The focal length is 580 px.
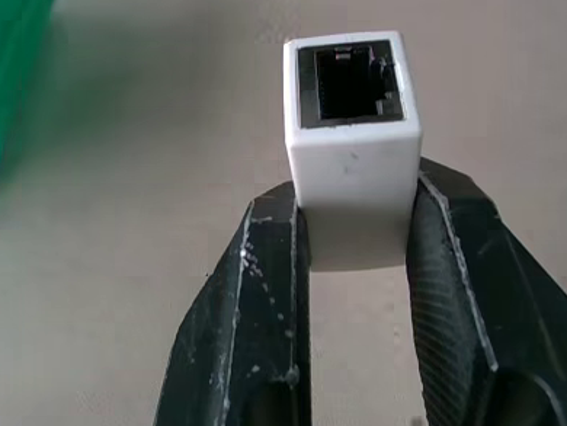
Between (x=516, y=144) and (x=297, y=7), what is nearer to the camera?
(x=516, y=144)

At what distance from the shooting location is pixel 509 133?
0.152m

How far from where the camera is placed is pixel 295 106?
7.5cm

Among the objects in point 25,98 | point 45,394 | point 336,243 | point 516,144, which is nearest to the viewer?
point 336,243

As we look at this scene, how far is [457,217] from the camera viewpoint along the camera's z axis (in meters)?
0.076

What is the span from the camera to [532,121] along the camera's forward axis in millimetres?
154

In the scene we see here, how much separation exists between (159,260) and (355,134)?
76 mm

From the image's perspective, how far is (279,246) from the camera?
7.6cm

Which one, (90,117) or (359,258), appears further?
(90,117)

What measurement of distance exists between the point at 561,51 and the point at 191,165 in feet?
0.389

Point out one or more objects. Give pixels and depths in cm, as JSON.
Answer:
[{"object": "white coupler", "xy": [352, 124], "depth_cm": 7.3}]

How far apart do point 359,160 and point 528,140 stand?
93 millimetres

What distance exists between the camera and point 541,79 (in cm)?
16.5

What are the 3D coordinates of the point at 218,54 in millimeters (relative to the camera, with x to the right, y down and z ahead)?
(-21, -51, 184)

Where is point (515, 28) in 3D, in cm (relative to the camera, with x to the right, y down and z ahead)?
(7.6, -6.1, 18.2)

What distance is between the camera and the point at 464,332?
2.48 inches

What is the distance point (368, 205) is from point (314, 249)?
0.044 feet

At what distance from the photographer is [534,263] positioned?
0.225 ft
